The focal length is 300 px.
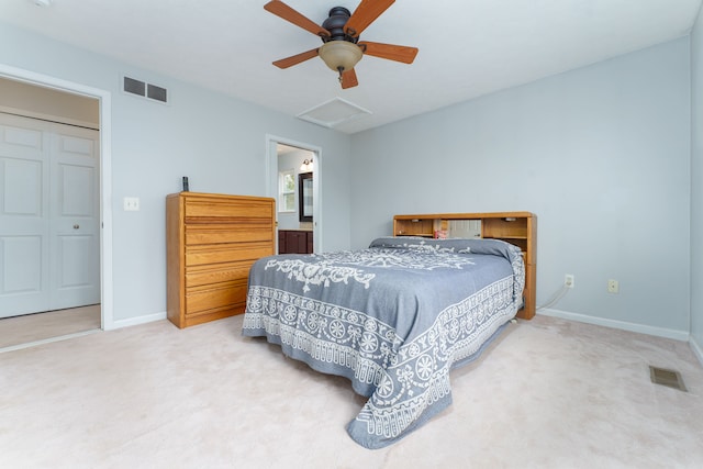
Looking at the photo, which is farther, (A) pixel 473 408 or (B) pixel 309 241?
(B) pixel 309 241

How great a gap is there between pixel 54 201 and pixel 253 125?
7.11 feet

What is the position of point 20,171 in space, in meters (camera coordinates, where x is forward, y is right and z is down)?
(2.94, -3.22, -0.61)

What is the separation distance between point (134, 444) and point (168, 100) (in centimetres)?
283

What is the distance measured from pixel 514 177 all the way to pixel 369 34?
1.99 metres

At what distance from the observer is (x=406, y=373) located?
1.27 metres

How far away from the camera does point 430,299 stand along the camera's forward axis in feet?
4.53

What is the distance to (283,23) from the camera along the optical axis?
2.13 m

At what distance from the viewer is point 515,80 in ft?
9.74

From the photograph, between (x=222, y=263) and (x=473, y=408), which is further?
(x=222, y=263)

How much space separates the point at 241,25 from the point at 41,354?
2652 millimetres

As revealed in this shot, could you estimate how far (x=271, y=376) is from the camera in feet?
5.73

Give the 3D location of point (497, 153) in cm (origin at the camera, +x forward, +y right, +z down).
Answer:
(323, 156, -87)

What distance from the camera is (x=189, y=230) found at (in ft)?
8.50

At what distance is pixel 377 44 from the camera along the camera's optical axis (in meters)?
1.91

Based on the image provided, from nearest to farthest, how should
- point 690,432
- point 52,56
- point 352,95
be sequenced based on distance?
point 690,432
point 52,56
point 352,95

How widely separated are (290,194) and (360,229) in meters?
1.90

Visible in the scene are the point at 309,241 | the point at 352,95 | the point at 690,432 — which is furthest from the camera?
the point at 309,241

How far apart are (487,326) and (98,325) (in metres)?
3.16

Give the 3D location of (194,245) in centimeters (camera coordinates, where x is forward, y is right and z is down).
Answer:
(263, -136, 10)

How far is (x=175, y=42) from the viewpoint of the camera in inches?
93.0

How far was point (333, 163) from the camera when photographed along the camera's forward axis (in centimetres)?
448

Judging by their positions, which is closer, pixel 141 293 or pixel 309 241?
pixel 141 293
